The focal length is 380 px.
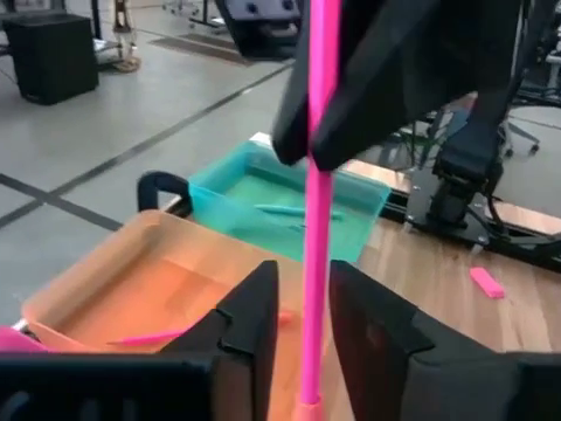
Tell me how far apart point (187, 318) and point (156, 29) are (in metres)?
5.594

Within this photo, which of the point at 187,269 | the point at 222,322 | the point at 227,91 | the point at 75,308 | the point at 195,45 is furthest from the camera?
the point at 195,45

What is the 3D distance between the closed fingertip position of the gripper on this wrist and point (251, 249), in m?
0.338

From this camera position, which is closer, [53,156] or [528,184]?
[53,156]

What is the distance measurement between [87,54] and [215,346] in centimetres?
356.0

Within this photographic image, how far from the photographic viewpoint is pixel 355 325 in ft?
0.264

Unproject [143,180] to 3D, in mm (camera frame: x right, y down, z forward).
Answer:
(-209, -45, 573)

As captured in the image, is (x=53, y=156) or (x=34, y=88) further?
(x=34, y=88)

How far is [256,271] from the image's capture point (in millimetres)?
94

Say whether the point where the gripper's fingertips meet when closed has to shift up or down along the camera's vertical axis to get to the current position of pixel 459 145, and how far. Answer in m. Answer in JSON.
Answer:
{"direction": "up", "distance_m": 0.113}

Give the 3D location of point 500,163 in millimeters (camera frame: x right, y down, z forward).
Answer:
(322, -69, 555)

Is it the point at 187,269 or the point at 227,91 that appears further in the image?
the point at 227,91

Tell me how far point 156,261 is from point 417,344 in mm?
458

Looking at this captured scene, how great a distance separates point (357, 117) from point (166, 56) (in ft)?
15.304

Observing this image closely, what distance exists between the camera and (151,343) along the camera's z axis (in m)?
0.379

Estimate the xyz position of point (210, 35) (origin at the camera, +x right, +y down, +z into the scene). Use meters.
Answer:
(-0.904, -2.267, 4.900)

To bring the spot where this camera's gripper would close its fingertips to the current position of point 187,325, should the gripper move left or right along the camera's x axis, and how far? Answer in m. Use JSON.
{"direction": "left", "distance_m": 0.109}

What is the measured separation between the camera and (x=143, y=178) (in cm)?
57.5

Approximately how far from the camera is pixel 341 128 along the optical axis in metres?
0.103

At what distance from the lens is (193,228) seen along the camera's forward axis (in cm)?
45.7

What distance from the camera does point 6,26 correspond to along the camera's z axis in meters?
2.593

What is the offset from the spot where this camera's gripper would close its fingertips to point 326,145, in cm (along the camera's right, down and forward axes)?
(0.4, -3.8, -0.6)

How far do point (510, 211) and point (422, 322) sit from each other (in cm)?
70.0

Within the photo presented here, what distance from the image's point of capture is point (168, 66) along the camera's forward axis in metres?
4.007

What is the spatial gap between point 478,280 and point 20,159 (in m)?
2.524

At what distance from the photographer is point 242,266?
1.505ft

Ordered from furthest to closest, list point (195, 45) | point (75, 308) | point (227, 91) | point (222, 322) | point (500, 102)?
point (195, 45) > point (227, 91) > point (500, 102) > point (75, 308) > point (222, 322)
